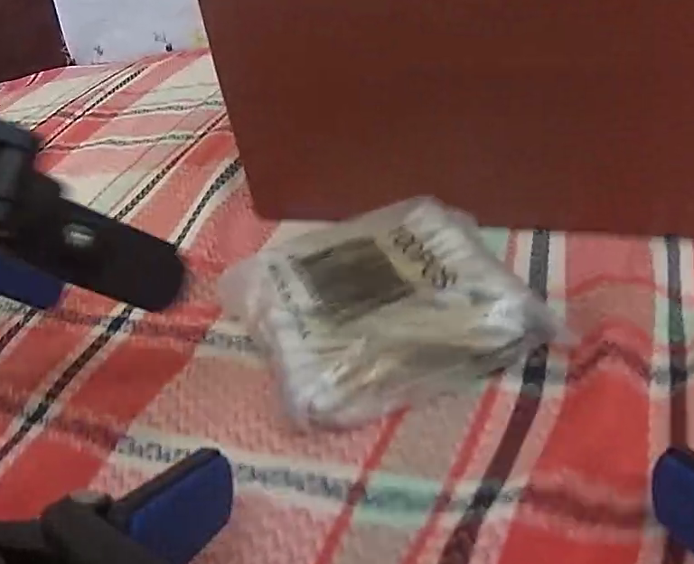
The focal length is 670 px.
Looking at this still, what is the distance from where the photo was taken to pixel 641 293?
0.20 m

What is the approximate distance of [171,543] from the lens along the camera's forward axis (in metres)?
0.11

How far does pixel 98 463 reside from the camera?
0.19m

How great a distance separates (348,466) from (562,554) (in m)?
0.06

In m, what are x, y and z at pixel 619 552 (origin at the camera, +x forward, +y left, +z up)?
(0.131, -0.058, -0.060)

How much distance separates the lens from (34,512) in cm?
17.4

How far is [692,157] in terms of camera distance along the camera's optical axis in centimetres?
20.4

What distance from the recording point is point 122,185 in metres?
0.35

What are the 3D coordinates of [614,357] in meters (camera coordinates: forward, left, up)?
(0.183, -0.077, -0.022)

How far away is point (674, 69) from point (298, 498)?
17.0 cm

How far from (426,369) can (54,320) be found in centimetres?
16.0

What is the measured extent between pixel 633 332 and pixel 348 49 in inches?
5.32

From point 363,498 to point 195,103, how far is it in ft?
1.12

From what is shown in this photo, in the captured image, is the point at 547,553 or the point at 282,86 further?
the point at 282,86

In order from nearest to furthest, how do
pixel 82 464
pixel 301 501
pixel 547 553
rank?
1. pixel 547 553
2. pixel 301 501
3. pixel 82 464

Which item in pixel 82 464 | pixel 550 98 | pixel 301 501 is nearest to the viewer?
pixel 301 501

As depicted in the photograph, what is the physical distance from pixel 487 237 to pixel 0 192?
0.18 m

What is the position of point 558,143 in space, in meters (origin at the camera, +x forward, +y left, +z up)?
(0.221, -0.072, 0.048)

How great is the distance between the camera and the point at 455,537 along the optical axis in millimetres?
146

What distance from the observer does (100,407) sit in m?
0.21

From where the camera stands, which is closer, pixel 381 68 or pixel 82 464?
pixel 82 464

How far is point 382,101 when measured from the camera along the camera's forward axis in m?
0.24

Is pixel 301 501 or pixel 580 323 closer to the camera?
pixel 301 501
